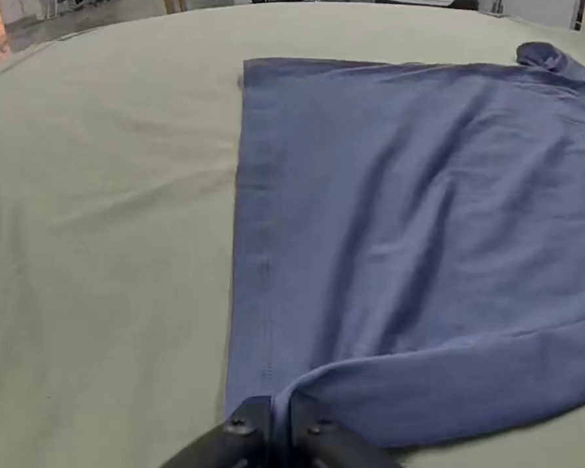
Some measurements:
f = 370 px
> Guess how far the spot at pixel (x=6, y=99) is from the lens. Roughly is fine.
From the viewpoint of this photo, the spot at pixel (x=6, y=99) is 52 cm away.
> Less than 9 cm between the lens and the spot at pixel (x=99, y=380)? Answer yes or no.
No.
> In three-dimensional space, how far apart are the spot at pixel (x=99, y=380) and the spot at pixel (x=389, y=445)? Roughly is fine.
The straight-line distance between the spot at pixel (x=99, y=380) and the spot at pixel (x=389, y=445) is 14 cm.
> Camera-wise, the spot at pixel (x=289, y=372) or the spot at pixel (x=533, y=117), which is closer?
Comparing the spot at pixel (x=289, y=372) with the spot at pixel (x=533, y=117), the nearer to the camera is the spot at pixel (x=289, y=372).
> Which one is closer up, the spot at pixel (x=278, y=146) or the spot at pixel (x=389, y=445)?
Of the spot at pixel (x=278, y=146) and the spot at pixel (x=389, y=445), the shallower in depth is the spot at pixel (x=389, y=445).
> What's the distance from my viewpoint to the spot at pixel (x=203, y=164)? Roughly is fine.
In this image, the depth of the spot at pixel (x=203, y=164) is roughly 30 cm.
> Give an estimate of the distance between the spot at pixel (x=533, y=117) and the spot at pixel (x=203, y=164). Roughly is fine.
The spot at pixel (x=203, y=164) lies at a distance from the spot at pixel (x=533, y=117) of about 36 cm.
